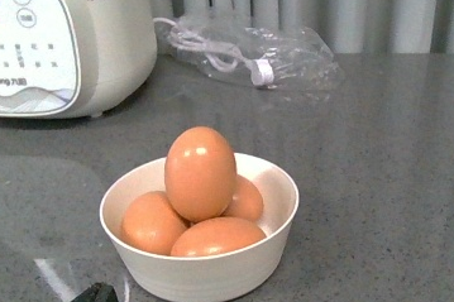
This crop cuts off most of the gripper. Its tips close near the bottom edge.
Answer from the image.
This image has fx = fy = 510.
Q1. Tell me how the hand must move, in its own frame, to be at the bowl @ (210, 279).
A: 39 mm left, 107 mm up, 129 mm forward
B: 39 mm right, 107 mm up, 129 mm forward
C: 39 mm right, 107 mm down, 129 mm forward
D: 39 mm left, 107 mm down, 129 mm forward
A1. D

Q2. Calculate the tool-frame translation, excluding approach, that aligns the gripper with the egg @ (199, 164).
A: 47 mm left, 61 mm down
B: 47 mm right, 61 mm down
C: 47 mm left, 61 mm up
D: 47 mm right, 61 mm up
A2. A

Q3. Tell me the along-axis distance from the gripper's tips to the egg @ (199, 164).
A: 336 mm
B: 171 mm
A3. B

